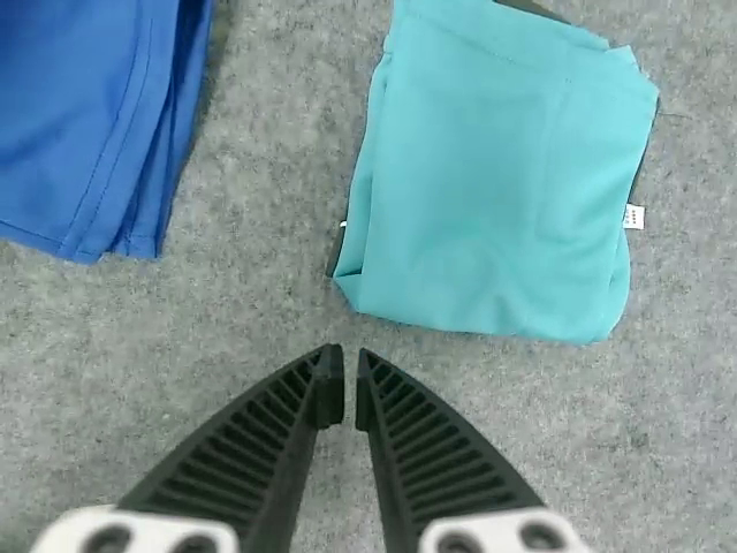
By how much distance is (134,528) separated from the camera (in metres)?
0.071

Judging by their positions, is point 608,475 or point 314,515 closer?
point 314,515

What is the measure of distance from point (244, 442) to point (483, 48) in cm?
21.9

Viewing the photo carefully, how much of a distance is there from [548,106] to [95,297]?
245 millimetres

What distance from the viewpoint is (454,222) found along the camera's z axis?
0.862 feet

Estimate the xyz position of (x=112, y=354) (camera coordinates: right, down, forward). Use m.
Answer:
(-0.133, 0.038, 0.259)

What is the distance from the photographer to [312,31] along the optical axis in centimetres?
28.0

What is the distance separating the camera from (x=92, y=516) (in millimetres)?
72

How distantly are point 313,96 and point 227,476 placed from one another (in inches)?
9.17

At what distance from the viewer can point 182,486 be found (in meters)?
0.085

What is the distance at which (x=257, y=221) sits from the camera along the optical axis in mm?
274

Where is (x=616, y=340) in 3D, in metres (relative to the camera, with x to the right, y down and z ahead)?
(0.148, 0.039, 0.325)

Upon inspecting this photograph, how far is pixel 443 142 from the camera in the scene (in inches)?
10.03

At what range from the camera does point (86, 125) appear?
0.833 ft

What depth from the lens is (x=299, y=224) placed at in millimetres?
279

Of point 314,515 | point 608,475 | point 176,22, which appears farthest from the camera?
point 608,475

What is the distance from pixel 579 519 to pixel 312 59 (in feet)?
1.024

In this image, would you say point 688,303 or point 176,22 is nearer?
point 176,22

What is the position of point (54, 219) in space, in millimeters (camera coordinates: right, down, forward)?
(-157, -28, 251)

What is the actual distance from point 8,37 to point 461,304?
252 mm

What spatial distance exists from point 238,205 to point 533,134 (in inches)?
6.14

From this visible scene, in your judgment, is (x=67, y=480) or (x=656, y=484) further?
(x=656, y=484)

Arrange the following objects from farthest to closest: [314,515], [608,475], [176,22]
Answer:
1. [608,475]
2. [314,515]
3. [176,22]
